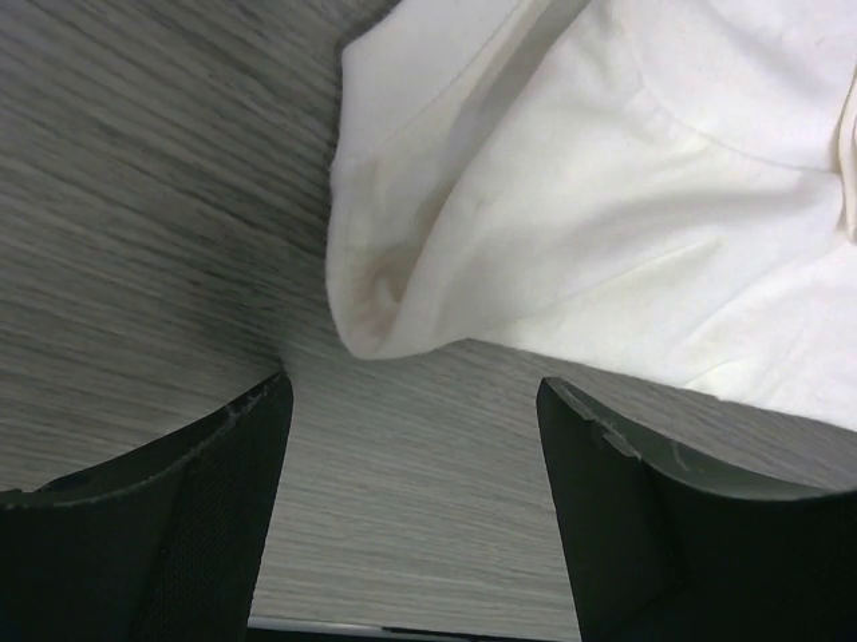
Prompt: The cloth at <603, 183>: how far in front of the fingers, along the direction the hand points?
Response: Still 50 millimetres.

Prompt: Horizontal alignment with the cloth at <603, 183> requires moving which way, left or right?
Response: Right!

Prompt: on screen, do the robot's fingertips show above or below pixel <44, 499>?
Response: The robot's fingertips appear above pixel <44, 499> in the image.

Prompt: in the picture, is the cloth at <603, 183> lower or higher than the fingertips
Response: The cloth at <603, 183> is higher in the picture.

